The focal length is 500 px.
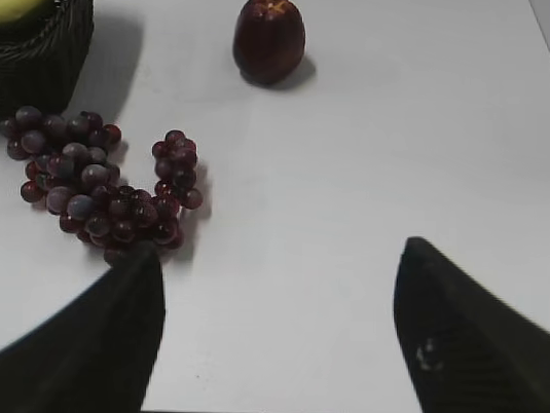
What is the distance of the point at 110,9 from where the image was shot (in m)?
0.559

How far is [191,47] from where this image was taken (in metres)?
0.518

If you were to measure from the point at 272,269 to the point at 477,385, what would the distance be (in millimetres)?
303

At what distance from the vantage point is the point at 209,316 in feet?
1.199

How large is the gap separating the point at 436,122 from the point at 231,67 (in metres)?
0.206

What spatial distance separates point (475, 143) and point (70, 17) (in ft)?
1.163

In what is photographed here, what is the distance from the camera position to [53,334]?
8.2cm

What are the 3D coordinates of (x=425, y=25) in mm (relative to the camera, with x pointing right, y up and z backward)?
(158, 192, -521)

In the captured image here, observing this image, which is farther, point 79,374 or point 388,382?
point 388,382

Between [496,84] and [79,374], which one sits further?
[496,84]

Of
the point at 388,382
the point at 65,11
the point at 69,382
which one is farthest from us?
the point at 65,11

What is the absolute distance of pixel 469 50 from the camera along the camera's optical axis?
0.497 metres

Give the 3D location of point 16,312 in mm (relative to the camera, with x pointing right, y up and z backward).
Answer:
(-186, -76, -376)

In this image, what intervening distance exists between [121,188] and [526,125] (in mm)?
348

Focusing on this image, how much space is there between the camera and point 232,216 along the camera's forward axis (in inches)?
16.04

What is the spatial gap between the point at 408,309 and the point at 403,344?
1.0 centimetres

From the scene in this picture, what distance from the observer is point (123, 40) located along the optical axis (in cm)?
52.9

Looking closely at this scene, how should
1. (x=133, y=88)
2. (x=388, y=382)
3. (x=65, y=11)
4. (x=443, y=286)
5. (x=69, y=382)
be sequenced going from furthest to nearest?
(x=133, y=88)
(x=65, y=11)
(x=388, y=382)
(x=443, y=286)
(x=69, y=382)

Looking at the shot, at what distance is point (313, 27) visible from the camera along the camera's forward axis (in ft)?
1.733

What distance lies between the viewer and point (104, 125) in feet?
1.526

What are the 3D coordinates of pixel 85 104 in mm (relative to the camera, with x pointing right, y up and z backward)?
(-179, 97, -481)

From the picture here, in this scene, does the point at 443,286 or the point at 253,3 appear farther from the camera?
the point at 253,3

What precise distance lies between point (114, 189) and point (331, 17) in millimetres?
313
